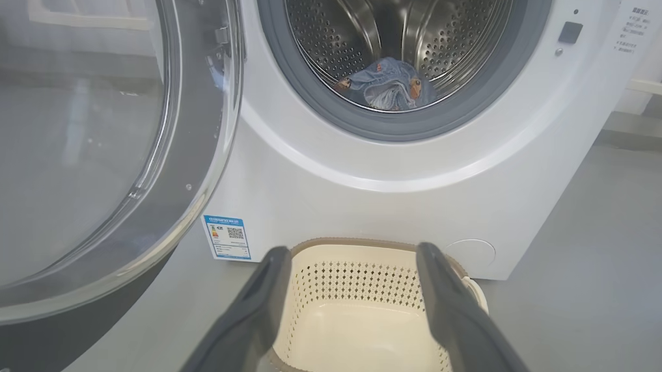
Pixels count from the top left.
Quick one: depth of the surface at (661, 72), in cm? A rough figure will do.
The camera is 113 centimetres from the surface at (661, 72).
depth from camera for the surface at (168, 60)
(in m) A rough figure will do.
0.27 metres or so.
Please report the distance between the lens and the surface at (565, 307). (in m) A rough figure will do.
About 0.55 metres from the camera.
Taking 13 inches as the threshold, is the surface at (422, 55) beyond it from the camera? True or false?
true
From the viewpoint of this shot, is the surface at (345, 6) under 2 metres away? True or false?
true
